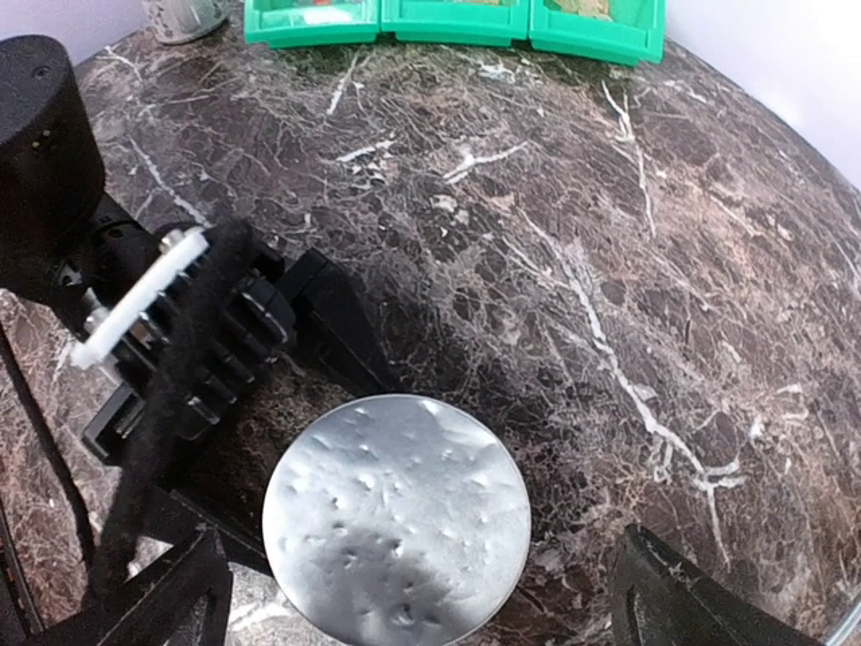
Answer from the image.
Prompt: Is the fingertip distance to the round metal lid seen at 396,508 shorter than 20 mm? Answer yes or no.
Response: No

